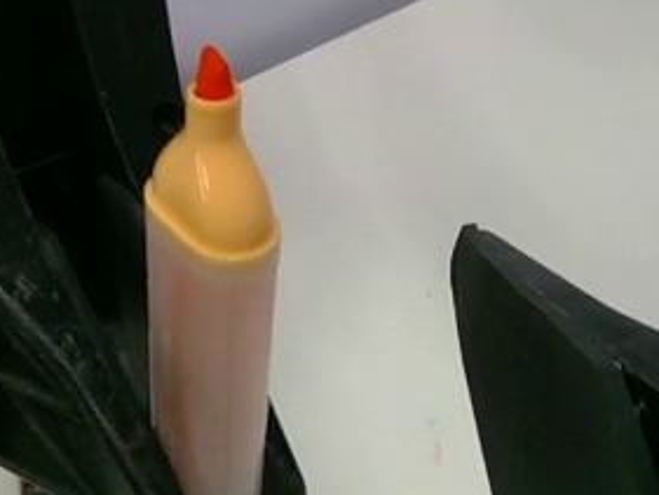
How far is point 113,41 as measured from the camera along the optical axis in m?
0.179

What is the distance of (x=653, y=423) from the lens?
3.37 inches

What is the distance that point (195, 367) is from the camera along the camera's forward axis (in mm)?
143

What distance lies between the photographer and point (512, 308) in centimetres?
12.6

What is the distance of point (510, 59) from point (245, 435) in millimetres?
551

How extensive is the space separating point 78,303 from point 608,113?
506 millimetres

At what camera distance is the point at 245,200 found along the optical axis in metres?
0.128

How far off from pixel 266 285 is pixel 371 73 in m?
0.581

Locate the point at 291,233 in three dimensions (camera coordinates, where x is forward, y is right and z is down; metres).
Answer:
(0.630, -0.026, -0.010)

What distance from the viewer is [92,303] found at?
0.185 metres

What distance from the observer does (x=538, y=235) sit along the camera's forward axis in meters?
0.571

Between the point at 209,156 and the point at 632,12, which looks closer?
the point at 209,156

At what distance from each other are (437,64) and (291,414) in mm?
285

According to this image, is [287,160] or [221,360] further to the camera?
[287,160]

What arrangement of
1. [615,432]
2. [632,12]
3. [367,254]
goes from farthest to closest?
[632,12], [367,254], [615,432]

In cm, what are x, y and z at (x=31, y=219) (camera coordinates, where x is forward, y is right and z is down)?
(16.6, -5.4, -0.5)

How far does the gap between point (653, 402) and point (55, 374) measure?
11.1 centimetres

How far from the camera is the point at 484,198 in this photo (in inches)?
23.60

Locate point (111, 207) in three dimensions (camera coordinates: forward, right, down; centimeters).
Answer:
(18.3, -4.4, -0.8)

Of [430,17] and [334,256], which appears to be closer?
[334,256]

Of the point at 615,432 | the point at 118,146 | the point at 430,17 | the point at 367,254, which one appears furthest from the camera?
the point at 430,17

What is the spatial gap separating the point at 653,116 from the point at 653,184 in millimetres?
55

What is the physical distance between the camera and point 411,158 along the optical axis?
2.089ft
